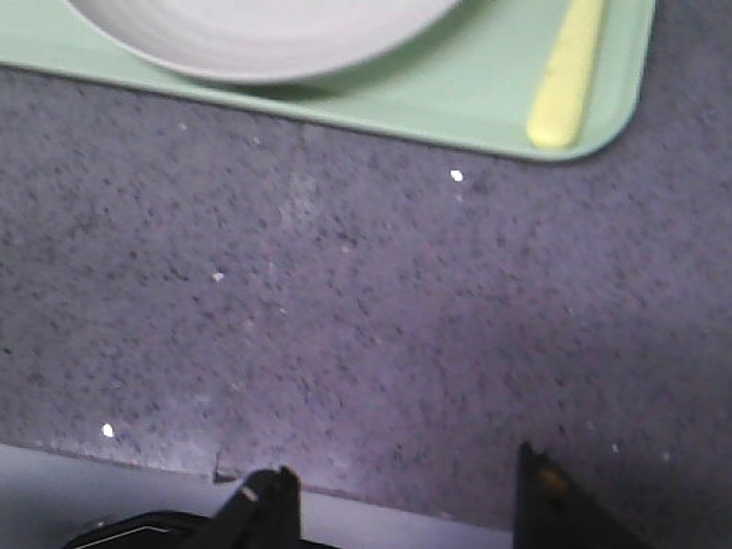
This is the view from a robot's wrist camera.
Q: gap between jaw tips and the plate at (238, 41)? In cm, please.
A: approximately 27.3 centimeters
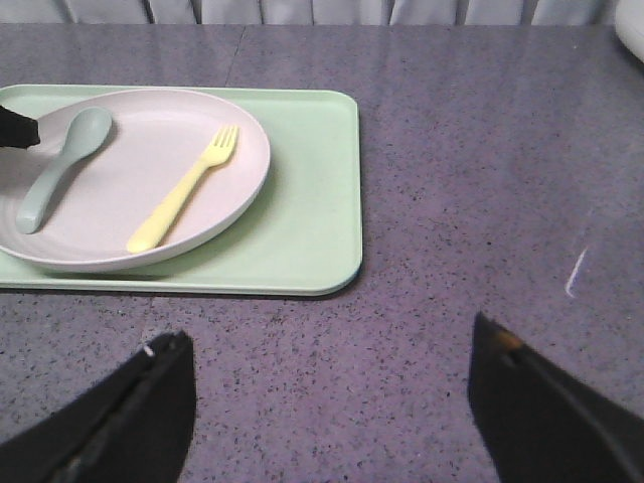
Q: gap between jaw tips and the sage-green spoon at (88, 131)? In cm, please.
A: approximately 42.6 centimeters
